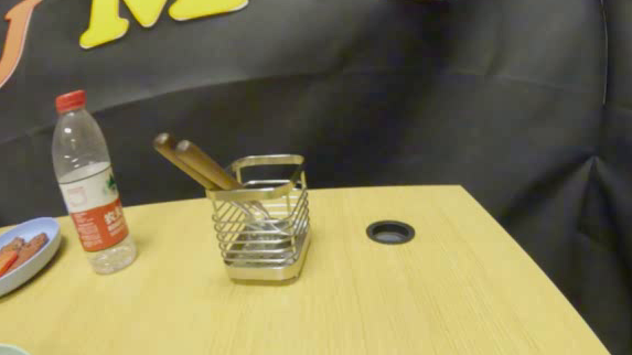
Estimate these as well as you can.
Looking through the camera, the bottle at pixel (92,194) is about 33.8cm away.
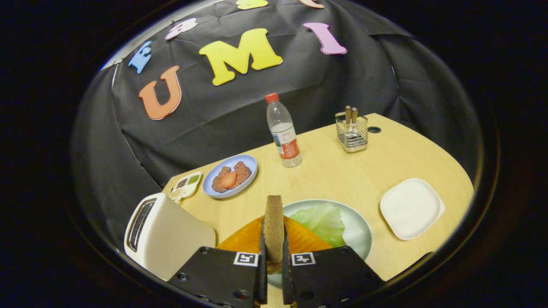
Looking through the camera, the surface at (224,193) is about 33.7cm away.
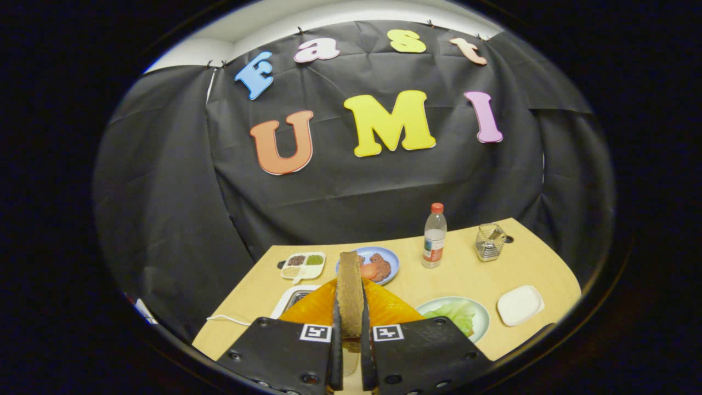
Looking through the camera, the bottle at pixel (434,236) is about 44.9cm away.
